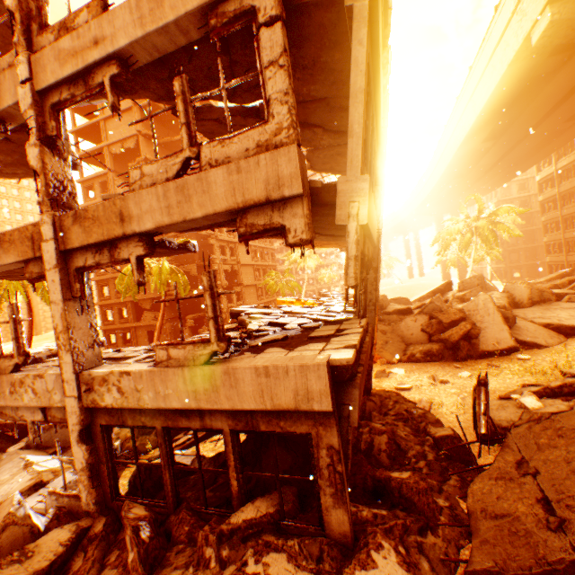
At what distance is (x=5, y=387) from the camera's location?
6.25m

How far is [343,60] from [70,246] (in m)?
6.15

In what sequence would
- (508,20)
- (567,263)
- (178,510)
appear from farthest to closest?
(567,263) → (508,20) → (178,510)

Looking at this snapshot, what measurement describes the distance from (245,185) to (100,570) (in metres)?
6.48

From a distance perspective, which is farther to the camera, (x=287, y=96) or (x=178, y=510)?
(x=178, y=510)

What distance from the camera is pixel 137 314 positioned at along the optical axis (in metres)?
35.5

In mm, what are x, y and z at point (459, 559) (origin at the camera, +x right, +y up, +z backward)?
(2146, -3390, -3586)

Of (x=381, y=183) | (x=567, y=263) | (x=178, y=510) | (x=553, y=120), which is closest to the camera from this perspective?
(x=178, y=510)

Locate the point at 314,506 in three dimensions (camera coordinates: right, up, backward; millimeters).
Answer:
(465, -3834, -5039)

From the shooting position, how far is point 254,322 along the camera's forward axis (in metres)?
8.41

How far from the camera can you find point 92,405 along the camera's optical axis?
544 centimetres

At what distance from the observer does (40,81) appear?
17.5 ft

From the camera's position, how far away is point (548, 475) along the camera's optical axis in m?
3.89

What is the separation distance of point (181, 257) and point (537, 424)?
123 ft

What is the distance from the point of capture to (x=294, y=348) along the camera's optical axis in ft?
17.5

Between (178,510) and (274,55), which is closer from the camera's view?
(274,55)

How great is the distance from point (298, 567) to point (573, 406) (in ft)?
23.0

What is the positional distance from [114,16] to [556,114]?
106 feet

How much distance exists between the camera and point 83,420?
5.47 meters

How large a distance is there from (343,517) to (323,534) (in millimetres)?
464

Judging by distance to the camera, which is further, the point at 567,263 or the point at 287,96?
the point at 567,263

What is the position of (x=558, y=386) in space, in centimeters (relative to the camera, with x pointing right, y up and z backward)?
(741, -272, -787)

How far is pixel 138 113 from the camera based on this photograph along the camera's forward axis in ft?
108
